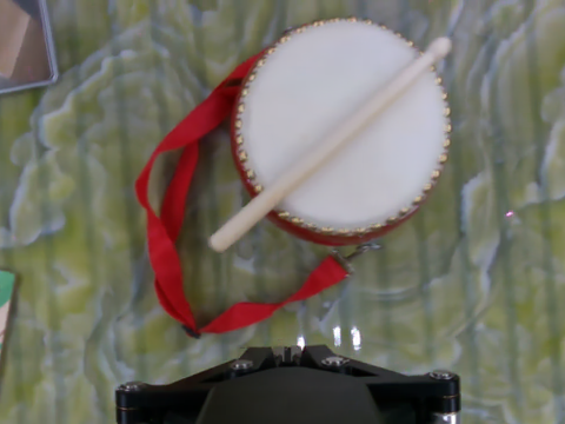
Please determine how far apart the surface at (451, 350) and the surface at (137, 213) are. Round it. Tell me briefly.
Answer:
About 0.33 m, straight-line.
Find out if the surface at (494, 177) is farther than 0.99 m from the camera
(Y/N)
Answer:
N
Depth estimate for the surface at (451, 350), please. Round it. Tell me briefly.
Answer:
The camera is 0.51 m from the surface at (451, 350).
